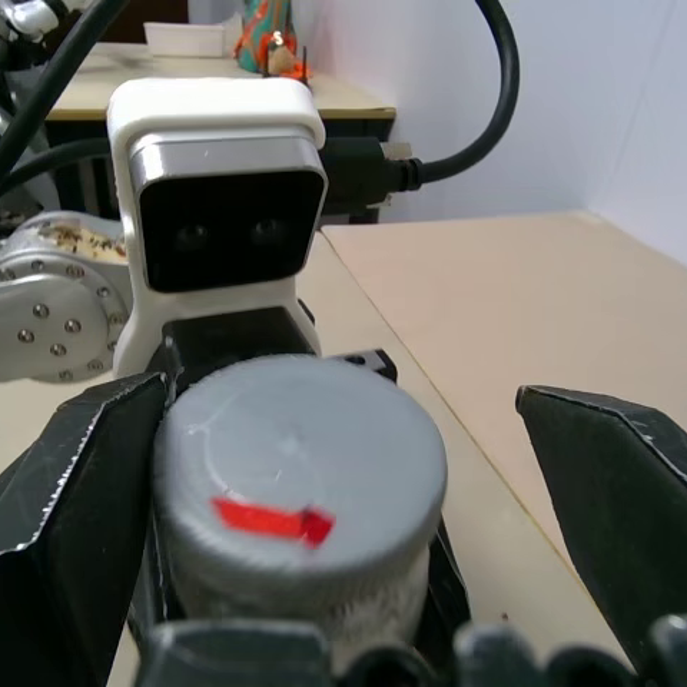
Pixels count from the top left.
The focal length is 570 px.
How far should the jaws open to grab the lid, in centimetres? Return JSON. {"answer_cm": 4.3}
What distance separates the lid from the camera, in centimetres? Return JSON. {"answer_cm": 8.4}
